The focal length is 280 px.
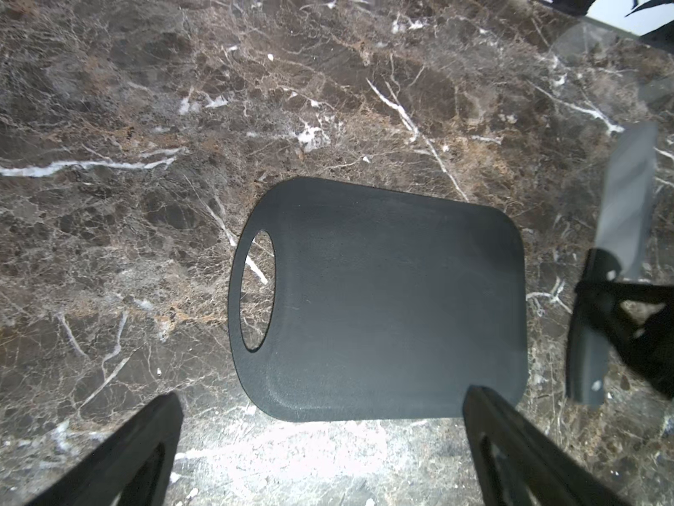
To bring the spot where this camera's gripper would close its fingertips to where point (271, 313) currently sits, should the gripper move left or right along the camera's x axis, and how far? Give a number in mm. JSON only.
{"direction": "left", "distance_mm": 53}

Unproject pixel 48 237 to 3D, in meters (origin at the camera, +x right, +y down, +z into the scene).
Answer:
(-0.229, -0.011, 0.207)

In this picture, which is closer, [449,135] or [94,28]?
[94,28]

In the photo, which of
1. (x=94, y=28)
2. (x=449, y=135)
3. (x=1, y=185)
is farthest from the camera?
(x=449, y=135)

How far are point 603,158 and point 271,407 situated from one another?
0.504m

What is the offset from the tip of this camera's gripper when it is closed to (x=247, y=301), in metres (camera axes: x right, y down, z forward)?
(-0.073, -0.008, 0.152)

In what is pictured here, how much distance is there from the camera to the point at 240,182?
0.257 meters

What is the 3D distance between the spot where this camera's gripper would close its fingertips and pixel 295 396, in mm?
173

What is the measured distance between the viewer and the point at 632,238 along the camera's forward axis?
27.9 cm

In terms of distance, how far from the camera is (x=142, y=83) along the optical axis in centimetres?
24.0

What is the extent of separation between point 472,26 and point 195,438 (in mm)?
515

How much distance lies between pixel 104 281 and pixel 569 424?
1.603ft

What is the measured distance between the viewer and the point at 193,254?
0.239 metres

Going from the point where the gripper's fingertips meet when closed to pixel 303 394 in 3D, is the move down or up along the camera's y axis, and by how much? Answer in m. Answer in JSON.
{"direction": "down", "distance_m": 0.069}

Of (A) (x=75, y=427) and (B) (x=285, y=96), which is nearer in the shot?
(A) (x=75, y=427)

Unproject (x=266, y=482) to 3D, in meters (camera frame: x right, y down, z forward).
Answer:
(-0.061, 0.181, 0.239)

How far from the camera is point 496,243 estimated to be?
0.335 metres

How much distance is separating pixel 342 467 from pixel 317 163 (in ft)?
0.873

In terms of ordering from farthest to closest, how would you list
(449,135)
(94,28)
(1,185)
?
(449,135) > (94,28) > (1,185)

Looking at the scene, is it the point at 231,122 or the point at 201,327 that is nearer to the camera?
the point at 201,327

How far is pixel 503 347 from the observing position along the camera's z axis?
323mm

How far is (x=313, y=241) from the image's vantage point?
271mm

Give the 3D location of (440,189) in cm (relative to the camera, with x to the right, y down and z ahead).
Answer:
(11.3, -6.6, 32.1)

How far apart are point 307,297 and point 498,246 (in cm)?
22.5

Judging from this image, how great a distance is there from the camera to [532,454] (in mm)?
71

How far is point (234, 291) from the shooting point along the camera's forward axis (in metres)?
0.245

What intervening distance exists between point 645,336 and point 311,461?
10.75 inches
